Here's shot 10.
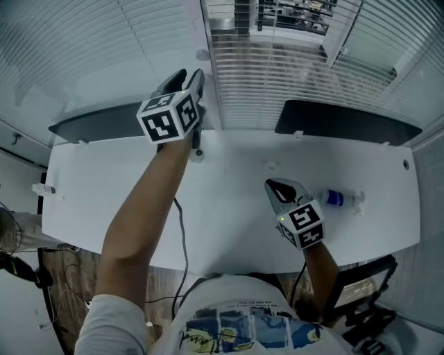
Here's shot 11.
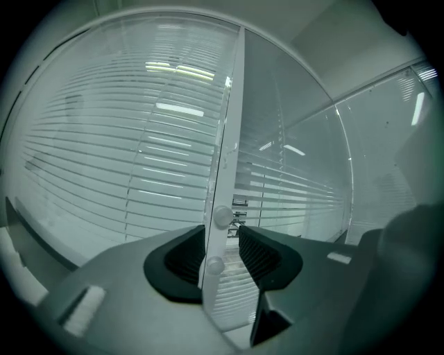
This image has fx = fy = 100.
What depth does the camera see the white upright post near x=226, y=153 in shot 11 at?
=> 18 centimetres
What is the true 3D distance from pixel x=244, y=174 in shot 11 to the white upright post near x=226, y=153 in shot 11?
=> 7 centimetres
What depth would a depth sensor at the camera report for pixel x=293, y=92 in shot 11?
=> 35 centimetres
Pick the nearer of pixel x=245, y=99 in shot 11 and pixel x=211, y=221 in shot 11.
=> Pixel x=211, y=221 in shot 11
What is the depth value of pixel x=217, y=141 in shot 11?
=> 19 centimetres
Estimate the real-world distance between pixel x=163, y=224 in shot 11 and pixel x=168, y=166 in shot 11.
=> 9 centimetres
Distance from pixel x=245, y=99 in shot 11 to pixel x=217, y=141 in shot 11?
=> 17 centimetres
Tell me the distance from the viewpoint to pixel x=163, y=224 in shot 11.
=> 15 centimetres
